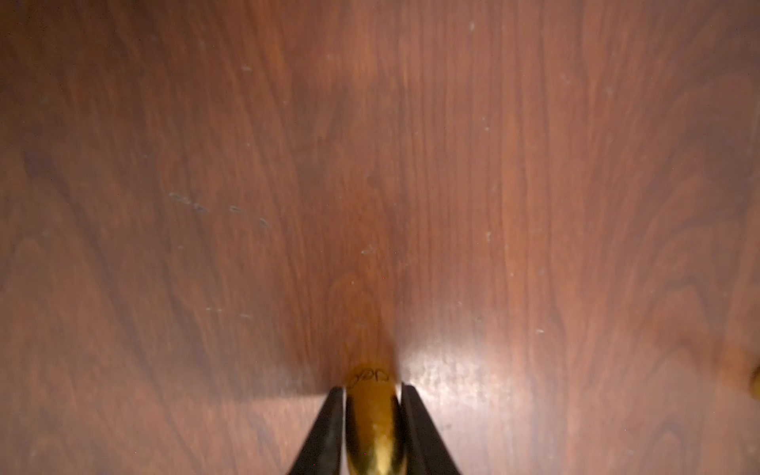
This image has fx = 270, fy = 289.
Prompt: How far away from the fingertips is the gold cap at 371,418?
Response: Close to 18 mm.

